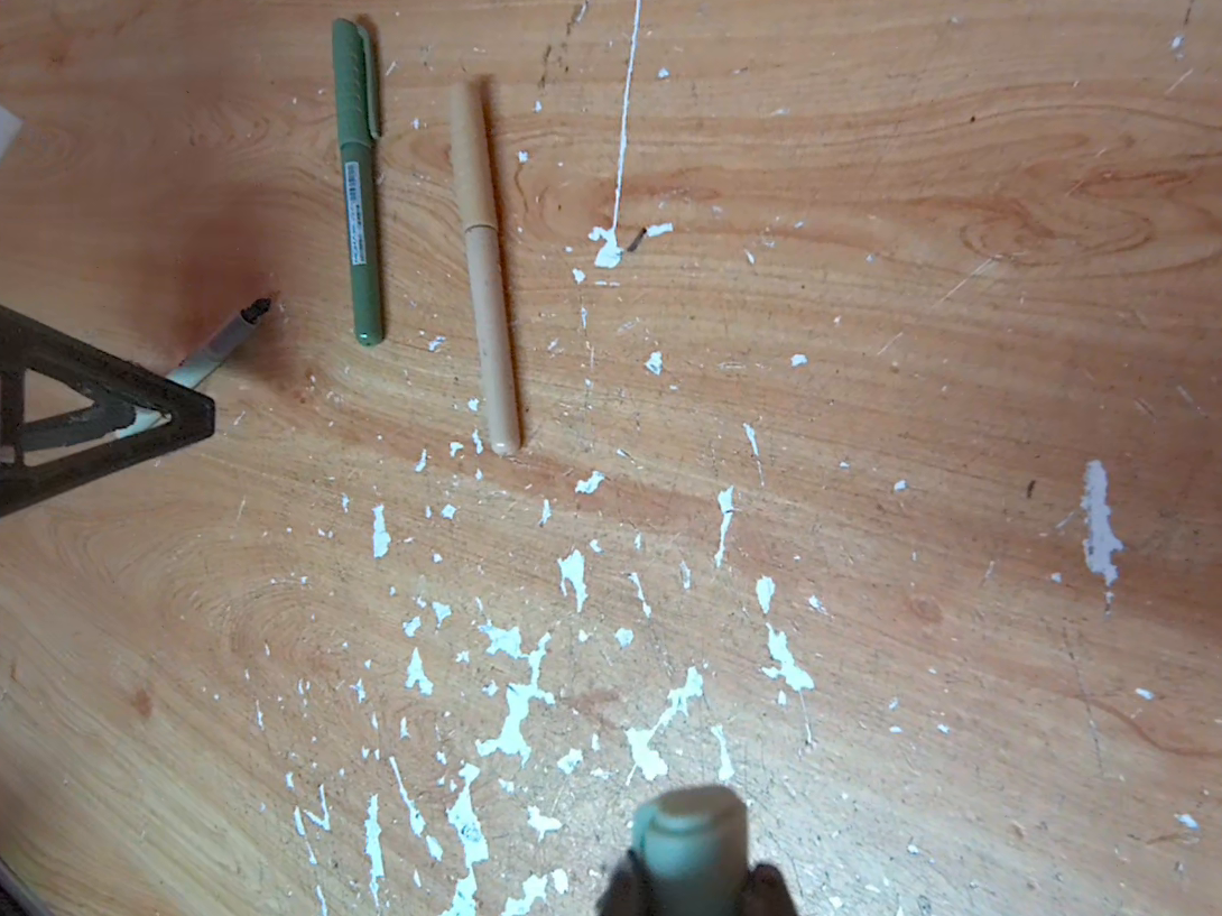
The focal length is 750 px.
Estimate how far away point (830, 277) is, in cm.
22.7
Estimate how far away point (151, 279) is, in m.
0.400
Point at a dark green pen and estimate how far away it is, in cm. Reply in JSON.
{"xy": [351, 45], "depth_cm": 32.6}
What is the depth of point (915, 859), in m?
0.200
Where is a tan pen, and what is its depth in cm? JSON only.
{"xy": [470, 129], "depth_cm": 28.7}
